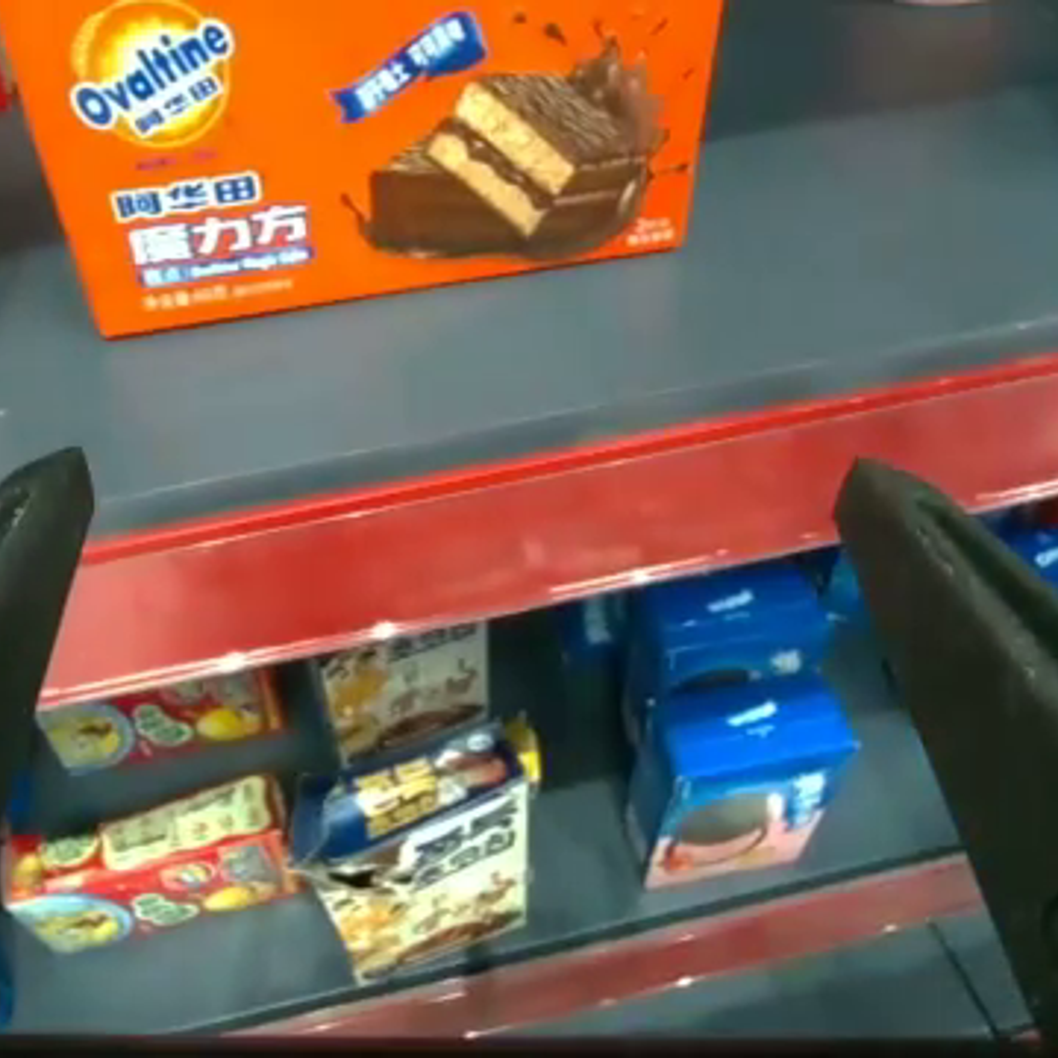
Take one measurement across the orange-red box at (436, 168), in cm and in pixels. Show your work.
Actual span ≈ 16.3 cm
Opposite edges: (45, 168), (695, 168)
Span in the image = 695 − 45 = 650 px
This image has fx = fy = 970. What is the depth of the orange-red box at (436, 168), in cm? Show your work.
Distance = focal length × actual span ÷ span in the image = 970 × 16.3 ÷ 650 = 24.3 cm
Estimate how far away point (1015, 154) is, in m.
0.313
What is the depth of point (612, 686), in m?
0.554
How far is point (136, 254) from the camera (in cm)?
23.8
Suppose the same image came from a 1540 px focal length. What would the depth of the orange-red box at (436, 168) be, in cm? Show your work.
Distance = focal length × actual span ÷ span in the image = 1540 × 16.3 ÷ 650 = 38.6 cm
